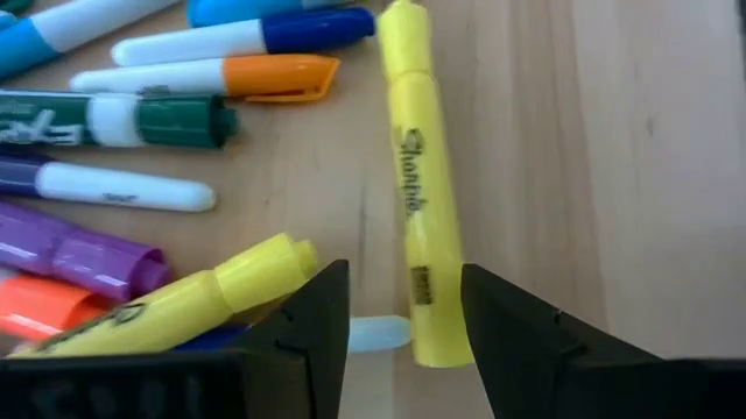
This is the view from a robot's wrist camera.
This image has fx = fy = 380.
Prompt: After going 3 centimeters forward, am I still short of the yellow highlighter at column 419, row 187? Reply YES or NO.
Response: NO.

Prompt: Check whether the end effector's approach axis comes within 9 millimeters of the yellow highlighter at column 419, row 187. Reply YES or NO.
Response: NO.

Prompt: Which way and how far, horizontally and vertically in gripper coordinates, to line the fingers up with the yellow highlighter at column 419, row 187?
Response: Right by 0.3 centimeters; up by 2.3 centimeters.

